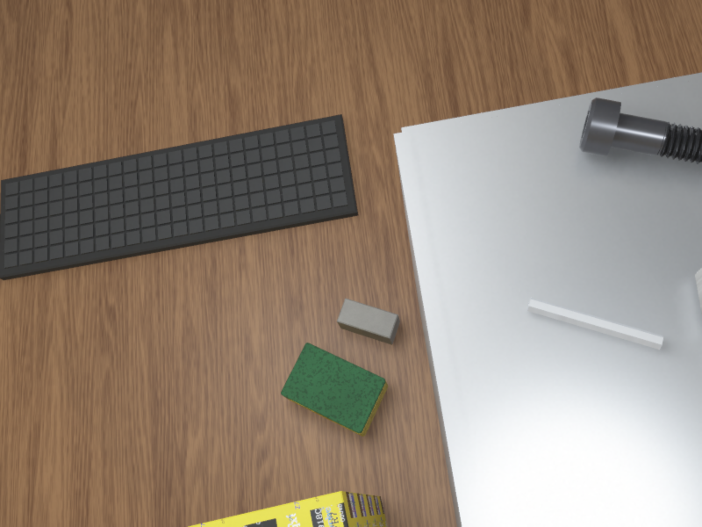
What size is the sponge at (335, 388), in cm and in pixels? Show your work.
Physical size ≈ 9.7 cm
Endpoints: (293, 368), (377, 409)
Size in pixels = √((377 − 293)² + (409 − 368)²) = 93 px
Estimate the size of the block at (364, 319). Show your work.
Physical size ≈ 6.3 cm
Endpoints: (340, 312), (396, 330)
Size in pixels = √((396 − 340)² + (330 − 312)²) = 59 px
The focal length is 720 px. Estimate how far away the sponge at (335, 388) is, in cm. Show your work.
Distance from the camera = focal length × physical size ÷ size in pixels = 720 × 9.7 ÷ 93 = 75.1 cm
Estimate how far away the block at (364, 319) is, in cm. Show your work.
Distance from the camera = focal length × physical size ÷ size in pixels = 720 × 6.3 ÷ 59 = 76.9 cm
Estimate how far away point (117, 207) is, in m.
0.866
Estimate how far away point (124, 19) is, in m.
0.974
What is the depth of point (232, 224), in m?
0.840
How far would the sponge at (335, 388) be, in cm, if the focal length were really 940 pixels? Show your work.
Distance from the camera = focal length × physical size ÷ size in pixels = 940 × 9.7 ÷ 93 = 98.0 cm
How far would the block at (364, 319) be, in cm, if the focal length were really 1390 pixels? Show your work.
Distance from the camera = focal length × physical size ÷ size in pixels = 1390 × 6.3 ÷ 59 = 148.4 cm
